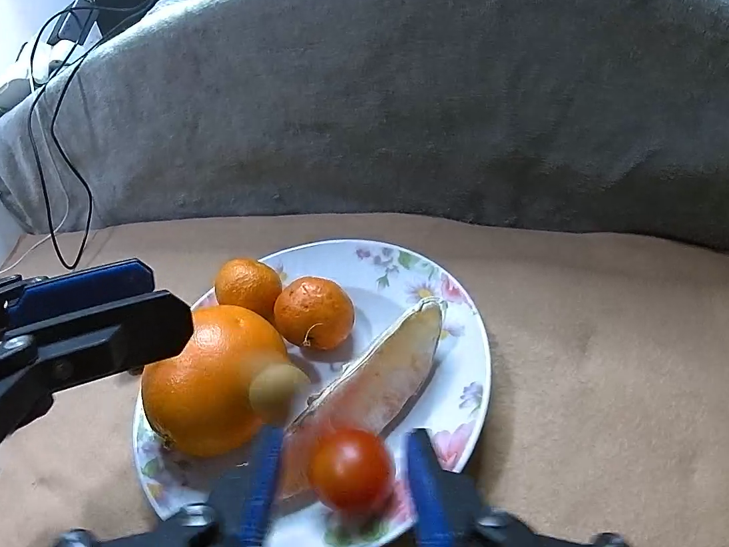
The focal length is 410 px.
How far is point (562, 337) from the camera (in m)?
0.19
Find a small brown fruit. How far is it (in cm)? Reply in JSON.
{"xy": [272, 390], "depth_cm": 16.5}
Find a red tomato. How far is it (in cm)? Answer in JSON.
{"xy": [351, 468], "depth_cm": 13.5}
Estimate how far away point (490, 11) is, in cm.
15.0
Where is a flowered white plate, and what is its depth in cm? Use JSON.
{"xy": [473, 340], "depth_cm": 16.7}
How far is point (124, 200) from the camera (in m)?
0.37
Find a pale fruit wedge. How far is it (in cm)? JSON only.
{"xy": [389, 370], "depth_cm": 16.5}
